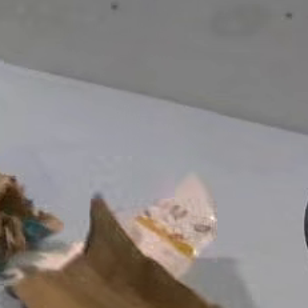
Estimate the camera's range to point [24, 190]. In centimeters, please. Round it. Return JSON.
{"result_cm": 47}
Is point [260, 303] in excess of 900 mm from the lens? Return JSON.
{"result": false}
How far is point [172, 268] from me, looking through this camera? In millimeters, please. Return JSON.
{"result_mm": 344}
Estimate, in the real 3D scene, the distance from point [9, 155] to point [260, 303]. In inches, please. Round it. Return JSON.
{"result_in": 11}
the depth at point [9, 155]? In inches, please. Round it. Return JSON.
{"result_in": 21}
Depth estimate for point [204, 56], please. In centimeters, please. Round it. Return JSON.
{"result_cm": 88}
